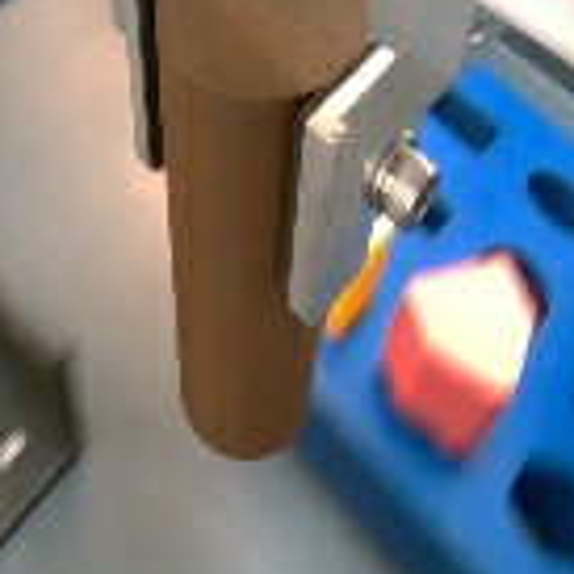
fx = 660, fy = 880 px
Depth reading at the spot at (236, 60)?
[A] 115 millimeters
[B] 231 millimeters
[A]
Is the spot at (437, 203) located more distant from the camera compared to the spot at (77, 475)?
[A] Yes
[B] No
[A]
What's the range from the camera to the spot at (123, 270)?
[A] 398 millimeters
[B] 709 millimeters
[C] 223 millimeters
[A]
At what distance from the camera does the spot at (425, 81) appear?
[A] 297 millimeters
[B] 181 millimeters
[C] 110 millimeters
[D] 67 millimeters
[C]
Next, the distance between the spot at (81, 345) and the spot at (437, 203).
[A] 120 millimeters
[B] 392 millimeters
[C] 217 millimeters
[C]
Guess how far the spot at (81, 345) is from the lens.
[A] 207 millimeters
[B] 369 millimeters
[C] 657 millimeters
[B]
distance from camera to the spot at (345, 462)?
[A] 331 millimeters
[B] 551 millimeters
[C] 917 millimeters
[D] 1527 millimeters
[A]
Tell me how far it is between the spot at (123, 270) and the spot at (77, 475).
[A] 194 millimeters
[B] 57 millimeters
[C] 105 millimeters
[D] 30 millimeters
[C]
